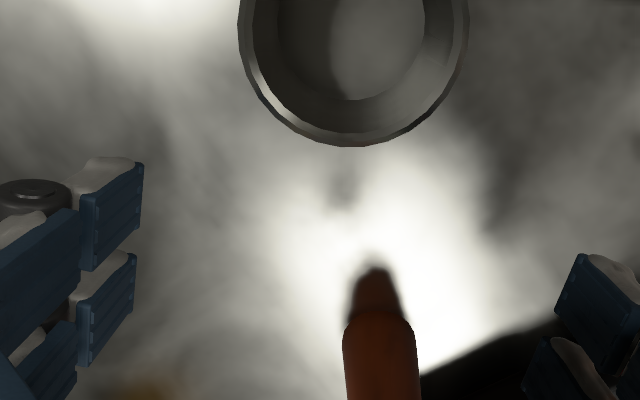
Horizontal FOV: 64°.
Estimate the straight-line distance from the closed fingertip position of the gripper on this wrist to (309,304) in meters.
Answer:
0.06

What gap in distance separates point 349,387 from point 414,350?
0.03 m

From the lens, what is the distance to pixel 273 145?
18.1cm

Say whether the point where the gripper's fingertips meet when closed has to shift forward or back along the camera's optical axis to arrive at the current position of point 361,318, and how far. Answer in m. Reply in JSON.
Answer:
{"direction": "forward", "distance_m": 0.054}

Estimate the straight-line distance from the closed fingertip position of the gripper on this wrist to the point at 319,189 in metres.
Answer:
0.05

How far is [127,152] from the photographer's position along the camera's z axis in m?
0.18

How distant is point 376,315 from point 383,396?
0.135 feet

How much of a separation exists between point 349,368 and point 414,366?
0.077ft

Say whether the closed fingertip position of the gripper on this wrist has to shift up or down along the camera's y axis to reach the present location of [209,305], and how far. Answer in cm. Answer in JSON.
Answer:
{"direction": "down", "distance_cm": 1.9}

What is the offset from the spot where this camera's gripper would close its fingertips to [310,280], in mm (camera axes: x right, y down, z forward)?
(-11, 8, 53)

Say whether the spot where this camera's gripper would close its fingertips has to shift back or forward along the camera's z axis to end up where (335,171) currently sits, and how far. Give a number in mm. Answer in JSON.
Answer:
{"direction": "forward", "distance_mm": 36}

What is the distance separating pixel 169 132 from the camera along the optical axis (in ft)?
0.59

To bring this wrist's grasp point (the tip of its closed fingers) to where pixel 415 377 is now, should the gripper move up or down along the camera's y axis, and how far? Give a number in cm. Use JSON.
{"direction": "down", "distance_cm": 3.8}

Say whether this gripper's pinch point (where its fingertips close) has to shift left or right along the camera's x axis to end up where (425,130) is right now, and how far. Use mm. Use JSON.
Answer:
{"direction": "right", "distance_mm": 29}

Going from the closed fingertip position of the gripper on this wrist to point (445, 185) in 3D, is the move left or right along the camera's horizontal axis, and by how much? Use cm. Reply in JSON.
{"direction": "right", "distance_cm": 3.8}

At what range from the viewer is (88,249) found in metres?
0.12

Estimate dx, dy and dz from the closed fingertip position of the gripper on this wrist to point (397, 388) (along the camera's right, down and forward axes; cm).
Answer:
(1.8, 3.8, 1.9)

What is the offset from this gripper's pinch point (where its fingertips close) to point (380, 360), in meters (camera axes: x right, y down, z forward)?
(0.014, 0.032, 0.030)

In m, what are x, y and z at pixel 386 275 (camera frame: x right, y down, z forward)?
(0.026, 0.029, 0.198)

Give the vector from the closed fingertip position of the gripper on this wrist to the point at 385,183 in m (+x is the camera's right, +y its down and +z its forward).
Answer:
(0.016, -0.029, 0.037)
